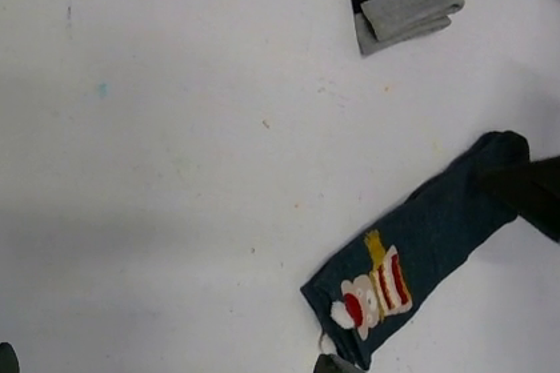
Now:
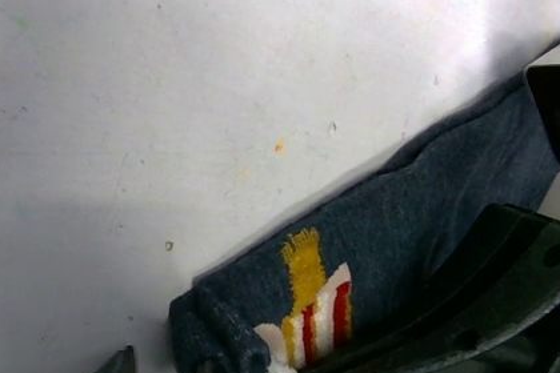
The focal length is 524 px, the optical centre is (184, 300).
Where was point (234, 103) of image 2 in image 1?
[274, 187]
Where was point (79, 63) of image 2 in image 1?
[216, 177]
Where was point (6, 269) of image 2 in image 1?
[191, 256]
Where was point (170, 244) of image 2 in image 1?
[253, 249]
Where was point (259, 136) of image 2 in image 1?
[287, 201]
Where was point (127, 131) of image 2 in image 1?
[233, 201]
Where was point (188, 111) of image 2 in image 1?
[256, 192]
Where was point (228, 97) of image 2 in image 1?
[271, 186]
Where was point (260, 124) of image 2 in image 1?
[286, 196]
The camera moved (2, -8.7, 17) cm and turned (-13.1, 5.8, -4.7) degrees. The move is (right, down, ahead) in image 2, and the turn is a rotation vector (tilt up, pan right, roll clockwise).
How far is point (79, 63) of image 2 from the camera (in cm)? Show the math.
Match in image 1: (216, 177)
Lens distortion: small
Corrected for the turn = (216, 177) rotated by (13.1, -5.8, 4.7) degrees = (179, 43)
Shift in x = 179 - 79 = 100 px
Pixels from centre = 179 - 184 = -5 px
Depth = (focal length · move right - pixels from centre · move ahead) / shift = (524 · 2 - (-5) · 17) / 100 = (1048 - (-85)) / 100 = 1133 / 100 = 11.3 cm
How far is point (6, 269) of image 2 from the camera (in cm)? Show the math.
Match in image 1: (191, 256)
Lens distortion: small
Corrected for the turn = (191, 256) rotated by (13.1, -5.8, 4.7) degrees = (146, 129)
Shift in x = 146 - 6 = 140 px
Pixels from centre = 146 - 184 = -38 px
Depth = (focal length · move right - pixels from centre · move ahead) / shift = (524 · 2 - (-38) · 17) / 140 = (1048 - (-646)) / 140 = 1694 / 140 = 12.1 cm
